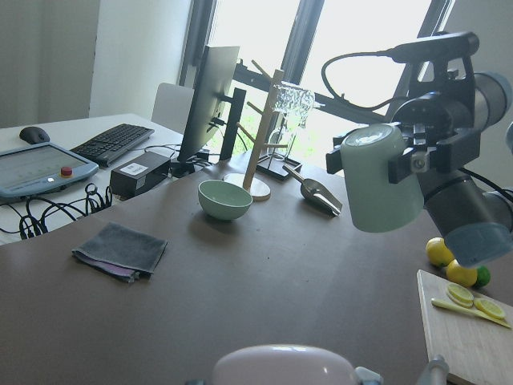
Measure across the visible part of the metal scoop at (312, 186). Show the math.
Physical size ~ 6.9 cm
Endpoints: (306, 198), (316, 181)
Size in pixels = sqrt((316 - 306)**2 + (198 - 181)**2) = 20 px
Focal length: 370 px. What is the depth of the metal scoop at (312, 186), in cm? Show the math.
Distance from the camera = focal length * physical size / size in pixels = 370 * 6.9 / 20 = 127.7 cm
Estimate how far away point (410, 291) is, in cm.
93.4
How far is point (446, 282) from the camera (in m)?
0.988
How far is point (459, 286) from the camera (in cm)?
95.1
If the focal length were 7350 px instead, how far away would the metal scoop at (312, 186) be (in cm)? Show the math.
Distance from the camera = focal length * physical size / size in pixels = 7350 * 6.9 / 20 = 2535.8 cm
